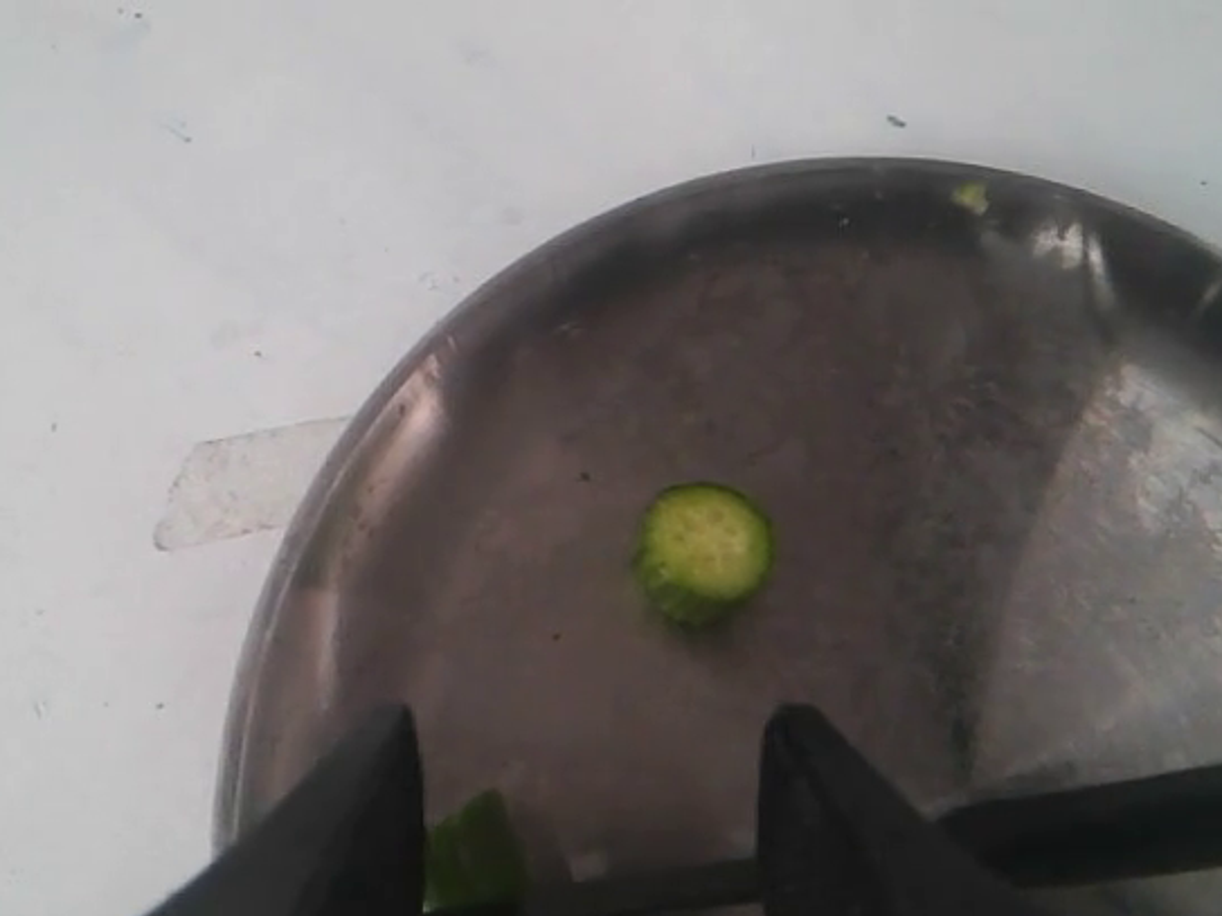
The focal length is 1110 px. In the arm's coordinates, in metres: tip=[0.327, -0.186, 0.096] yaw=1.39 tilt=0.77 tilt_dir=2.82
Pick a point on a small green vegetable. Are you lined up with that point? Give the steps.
Small green vegetable: at (473, 851)
Going straight down, the gripper lands at: (529, 849)
Gap right in the picture: about -0.010 m
Gap up in the picture: about -0.001 m
Picture right, in the arm's axes = (cos(yaw), sin(yaw)) = (cos(1.39), sin(1.39)) = (0.180, 0.984)
Picture up, in the arm's axes = (-sin(yaw), cos(yaw)) = (-0.984, 0.180)
Move = gap right * picture right + gap up * picture up = -0.010 * (0.180, 0.984) + (-0.001) * (-0.984, 0.180) = (-0.001, -0.010) m
New position = tip + move = (0.327, -0.186) + (-0.001, -0.010) = (0.326, -0.196) m
Distance to move = sqrt((-0.001)^2 + (-0.010)^2) = 0.010 m
Lined up (within 0.02 m)? 0.010 < 0.02, so yes
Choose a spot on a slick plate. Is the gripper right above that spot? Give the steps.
Slick plate: at (313, 653)
Going straight down, the gripper lands at: (529, 849)
Gap right in the picture: about -0.039 m
Gap up in the picture: about 0.031 m
Picture right, in the arm's axes = (cos(yaw), sin(yaw)) = (cos(1.39), sin(1.39)) = (0.180, 0.984)
Picture up, in the arm's axes = (-sin(yaw), cos(yaw)) = (-0.984, 0.180)
Move = gap right * picture right + gap up * picture up = -0.039 * (0.180, 0.984) + 0.031 * (-0.984, 0.180) = (-0.038, -0.033) m
New position = tip + move = (0.327, -0.186) + (-0.038, -0.033) = (0.289, -0.219) m
Distance to move = sqrt((-0.038)^2 + (-0.033)^2) = 0.050 m
Lined up (within 0.02 m)? 0.050 >= 0.02, so no
